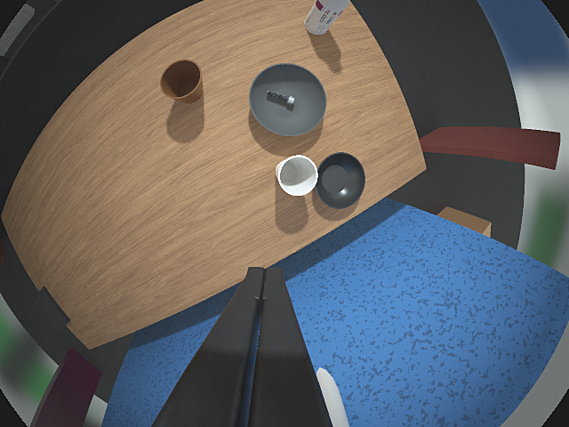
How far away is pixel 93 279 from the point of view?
415mm

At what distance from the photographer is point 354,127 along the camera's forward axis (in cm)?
45.7

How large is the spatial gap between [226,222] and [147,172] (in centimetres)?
22.1

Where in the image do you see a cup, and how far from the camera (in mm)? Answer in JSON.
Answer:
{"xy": [297, 175], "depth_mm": 450}

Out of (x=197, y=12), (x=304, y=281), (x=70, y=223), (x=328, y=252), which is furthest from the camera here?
(x=328, y=252)

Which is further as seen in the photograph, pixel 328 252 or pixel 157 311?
pixel 328 252

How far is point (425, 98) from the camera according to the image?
1236 millimetres

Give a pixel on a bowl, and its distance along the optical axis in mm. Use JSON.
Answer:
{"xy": [287, 86], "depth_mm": 398}

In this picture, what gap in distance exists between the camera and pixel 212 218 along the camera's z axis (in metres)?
0.449

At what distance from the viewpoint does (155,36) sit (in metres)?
0.296

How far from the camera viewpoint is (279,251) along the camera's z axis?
0.503m

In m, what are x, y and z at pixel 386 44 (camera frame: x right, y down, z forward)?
(0.765, -1.266, 1.064)

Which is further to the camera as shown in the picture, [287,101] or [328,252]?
[328,252]

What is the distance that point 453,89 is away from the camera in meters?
1.266

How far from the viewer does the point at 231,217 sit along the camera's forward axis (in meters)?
0.457

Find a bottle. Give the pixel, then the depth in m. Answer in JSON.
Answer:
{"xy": [324, 15], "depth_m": 0.292}

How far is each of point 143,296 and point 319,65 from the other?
2.496 feet

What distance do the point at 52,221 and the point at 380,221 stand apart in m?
1.158

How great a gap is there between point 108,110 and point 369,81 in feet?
2.139

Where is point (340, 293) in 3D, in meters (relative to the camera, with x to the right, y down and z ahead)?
(0.163, 0.229, 0.554)
